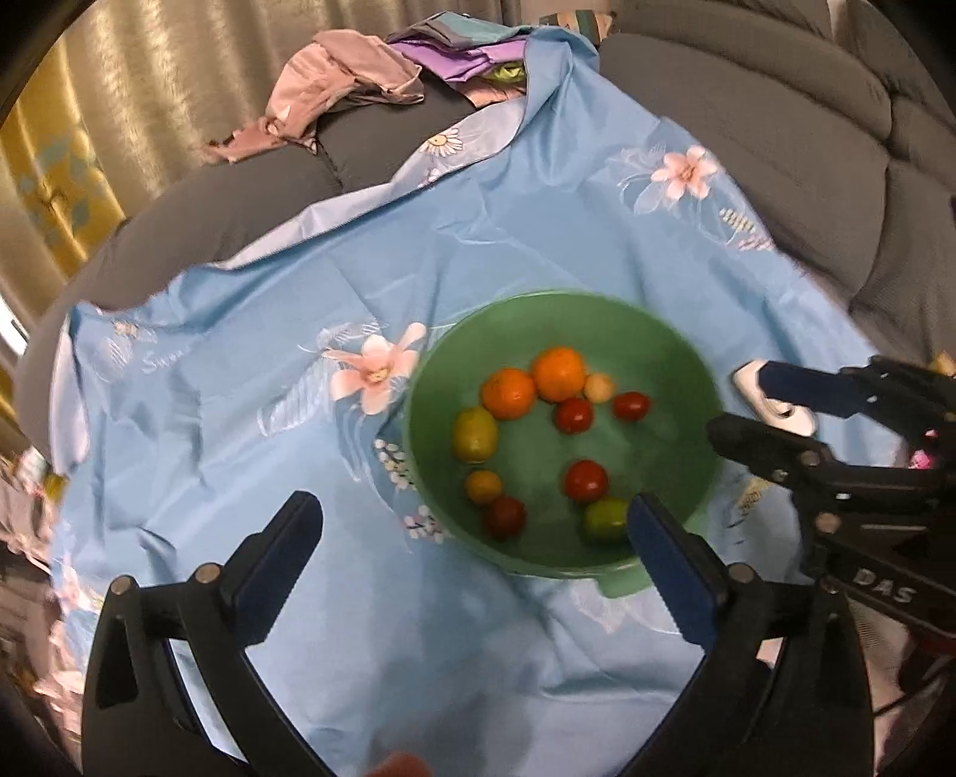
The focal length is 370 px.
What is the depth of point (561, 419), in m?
0.272
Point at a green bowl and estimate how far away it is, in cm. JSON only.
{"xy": [662, 454], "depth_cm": 25.3}
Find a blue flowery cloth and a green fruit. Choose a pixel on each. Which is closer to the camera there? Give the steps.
Blue flowery cloth: at (257, 381), depth ≈ 34.7 cm
Green fruit: at (476, 427), depth ≈ 26.4 cm
Compare the depths: 26.4 < 34.7
Closer: green fruit
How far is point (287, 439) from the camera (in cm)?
29.6
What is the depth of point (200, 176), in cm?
37.8
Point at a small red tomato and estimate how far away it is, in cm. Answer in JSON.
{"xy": [585, 481], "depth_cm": 23.3}
